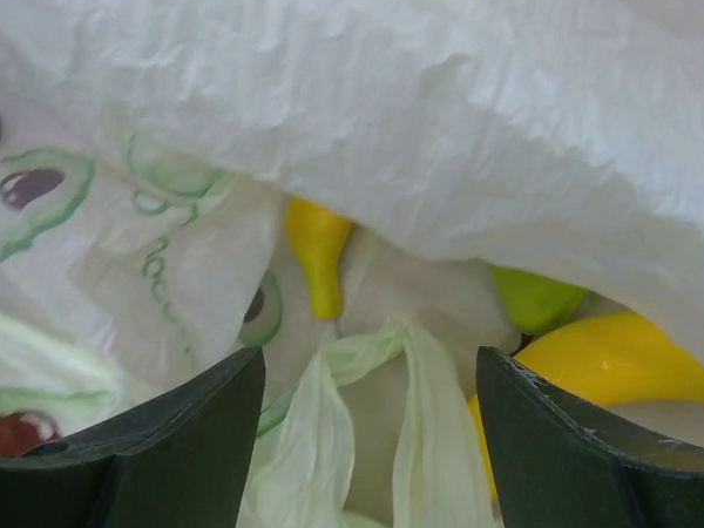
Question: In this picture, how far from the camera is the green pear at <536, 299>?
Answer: 208 mm

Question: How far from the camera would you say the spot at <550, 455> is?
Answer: 85 mm

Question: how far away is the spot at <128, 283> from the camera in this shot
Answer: 182 mm

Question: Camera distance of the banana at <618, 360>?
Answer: 184 mm

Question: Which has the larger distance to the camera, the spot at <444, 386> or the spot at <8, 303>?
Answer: The spot at <444, 386>

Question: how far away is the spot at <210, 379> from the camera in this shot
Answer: 112 mm

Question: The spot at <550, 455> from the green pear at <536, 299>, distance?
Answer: 131 mm

